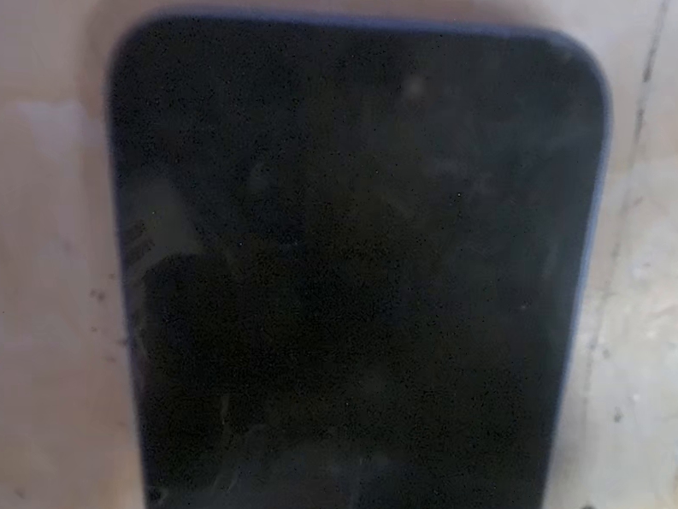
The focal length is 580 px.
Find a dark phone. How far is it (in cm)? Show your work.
Location: (358, 400)
Edges: (133, 384), (565, 391)
Apparent span = √((565 - 133)² + (391 - 384)²) = 432 px
Actual span ≈ 7.2 cm
Distance = focal length × actual span / apparent span = 580 × 7.2 / 432 = 9.7 cm
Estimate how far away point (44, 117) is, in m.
0.090
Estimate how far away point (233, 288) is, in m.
0.091
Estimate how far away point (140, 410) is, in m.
0.097
